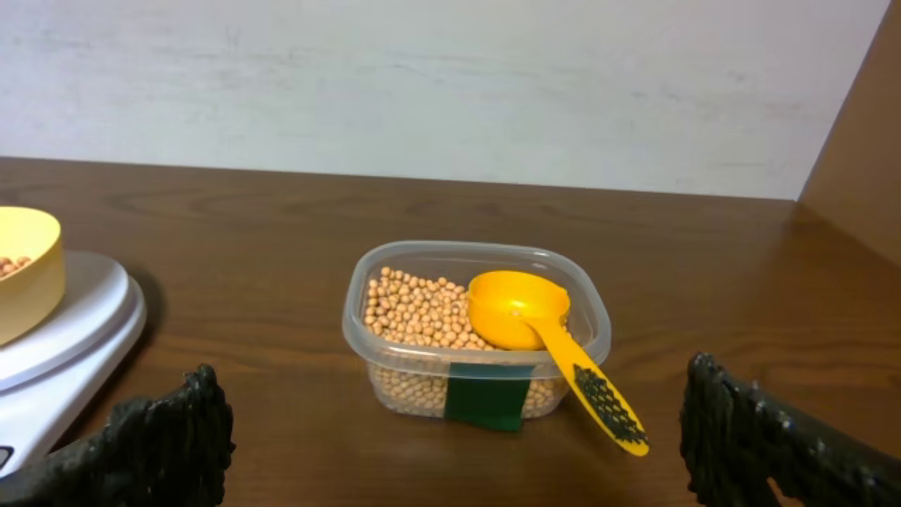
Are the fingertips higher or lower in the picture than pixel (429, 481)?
The fingertips are higher in the picture.
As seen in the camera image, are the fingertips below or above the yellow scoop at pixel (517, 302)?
In the camera image, the fingertips are below the yellow scoop at pixel (517, 302).
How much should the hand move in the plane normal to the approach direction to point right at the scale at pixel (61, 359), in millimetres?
The in-plane displacement from the gripper axis to the scale at pixel (61, 359) amounts to 228 millimetres left and 98 millimetres down.
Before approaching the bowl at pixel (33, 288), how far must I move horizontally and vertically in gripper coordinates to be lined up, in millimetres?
The in-plane displacement from the gripper axis to the bowl at pixel (33, 288) amounts to 240 millimetres left and 57 millimetres down.
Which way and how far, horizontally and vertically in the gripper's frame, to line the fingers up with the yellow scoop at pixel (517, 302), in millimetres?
It's 43 millimetres right and 76 millimetres down in the gripper's frame.
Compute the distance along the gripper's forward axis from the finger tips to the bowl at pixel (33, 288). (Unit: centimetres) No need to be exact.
About 16 centimetres along the axis.
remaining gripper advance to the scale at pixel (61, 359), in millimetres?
Something like 143 millimetres.
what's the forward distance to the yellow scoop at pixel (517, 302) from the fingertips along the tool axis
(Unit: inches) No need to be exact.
That'd be 7 inches.
